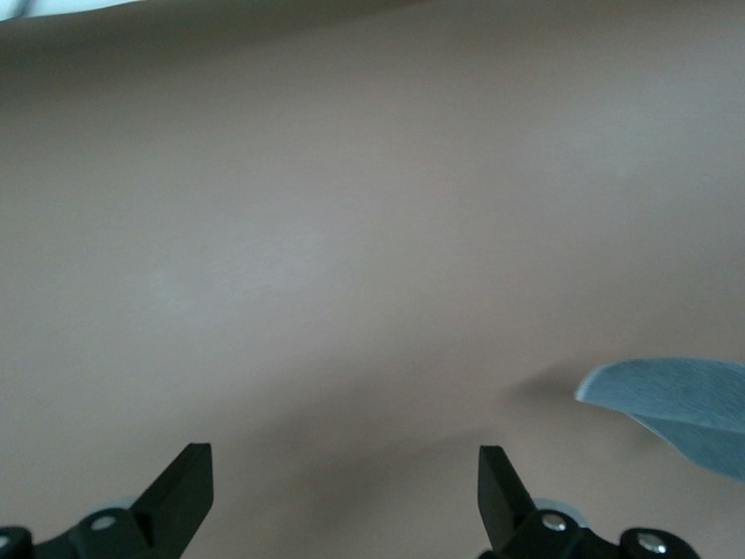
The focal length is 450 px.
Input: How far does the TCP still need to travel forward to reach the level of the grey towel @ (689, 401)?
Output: 0.198 meters
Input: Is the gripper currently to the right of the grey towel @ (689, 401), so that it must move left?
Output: no
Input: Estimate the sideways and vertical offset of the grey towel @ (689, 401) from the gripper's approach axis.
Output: right: 0.266 meters; down: 0.051 meters
